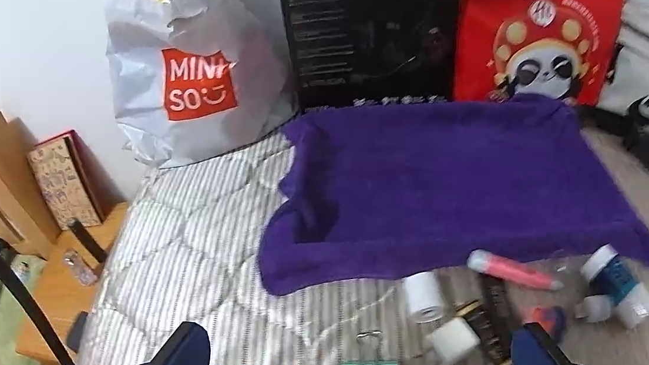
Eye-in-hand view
Question: gripper aperture needed for the white roll at x=424, y=302?
Answer: About 3.0 cm.

Question: Compare the depth of the red panda bag at x=542, y=6 and the white roll at x=424, y=302. Which is farther?
Answer: The red panda bag.

Question: So how far away from us is the black box in this picture?
Answer: About 36.7 cm.

